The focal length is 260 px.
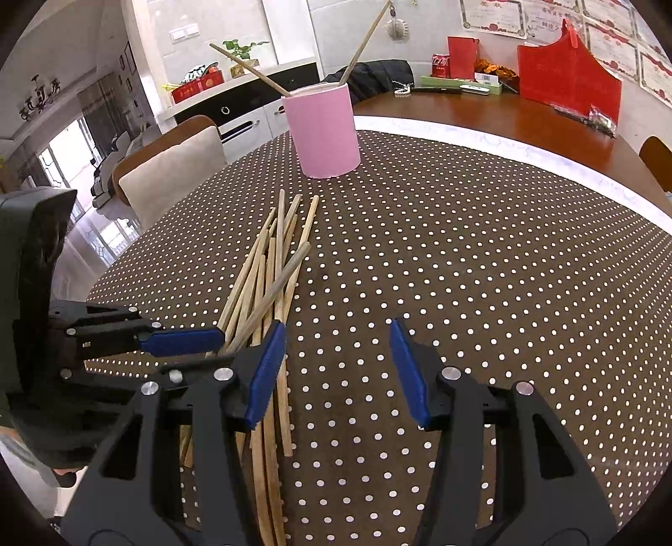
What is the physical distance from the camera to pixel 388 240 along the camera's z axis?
215mm

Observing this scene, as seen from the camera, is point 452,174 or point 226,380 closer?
point 226,380

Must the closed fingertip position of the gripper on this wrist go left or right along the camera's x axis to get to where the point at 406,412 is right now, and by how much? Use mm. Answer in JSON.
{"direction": "right", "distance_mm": 37}

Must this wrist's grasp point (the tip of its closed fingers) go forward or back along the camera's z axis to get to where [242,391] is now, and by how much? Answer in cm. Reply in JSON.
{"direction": "back", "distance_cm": 5.6}

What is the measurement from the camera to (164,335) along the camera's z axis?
130mm

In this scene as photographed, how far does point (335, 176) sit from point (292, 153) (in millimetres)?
131

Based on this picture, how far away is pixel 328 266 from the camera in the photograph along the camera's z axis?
207 mm

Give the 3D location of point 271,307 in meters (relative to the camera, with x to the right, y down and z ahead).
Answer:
(-0.047, 0.035, 0.181)

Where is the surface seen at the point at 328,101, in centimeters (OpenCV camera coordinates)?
(-1.0, -17.3, 24.6)

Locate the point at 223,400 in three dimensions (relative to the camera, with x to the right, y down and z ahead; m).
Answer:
(-0.035, 0.044, 0.067)

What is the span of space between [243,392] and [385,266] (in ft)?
0.479

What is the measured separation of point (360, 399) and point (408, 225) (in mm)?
152

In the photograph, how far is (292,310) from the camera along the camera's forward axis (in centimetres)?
18.4

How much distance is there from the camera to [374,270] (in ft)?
0.639

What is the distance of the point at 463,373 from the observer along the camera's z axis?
0.074 meters

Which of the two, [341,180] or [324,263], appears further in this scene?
[341,180]

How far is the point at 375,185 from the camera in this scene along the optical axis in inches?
11.03

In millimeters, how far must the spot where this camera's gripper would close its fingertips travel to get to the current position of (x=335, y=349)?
35

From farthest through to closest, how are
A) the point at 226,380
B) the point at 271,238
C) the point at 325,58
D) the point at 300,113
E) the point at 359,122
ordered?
the point at 325,58, the point at 359,122, the point at 300,113, the point at 271,238, the point at 226,380

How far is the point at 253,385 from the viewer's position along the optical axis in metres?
0.075

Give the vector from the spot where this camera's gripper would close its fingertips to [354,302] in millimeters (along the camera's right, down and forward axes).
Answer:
(11, -7, 49)

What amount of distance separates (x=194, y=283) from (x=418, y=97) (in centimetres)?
69.1

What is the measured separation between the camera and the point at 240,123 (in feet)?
3.431

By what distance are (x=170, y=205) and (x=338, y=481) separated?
920mm

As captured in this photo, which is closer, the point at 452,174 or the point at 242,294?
the point at 242,294

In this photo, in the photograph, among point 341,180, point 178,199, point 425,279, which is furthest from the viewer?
point 178,199

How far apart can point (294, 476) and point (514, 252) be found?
0.734 feet
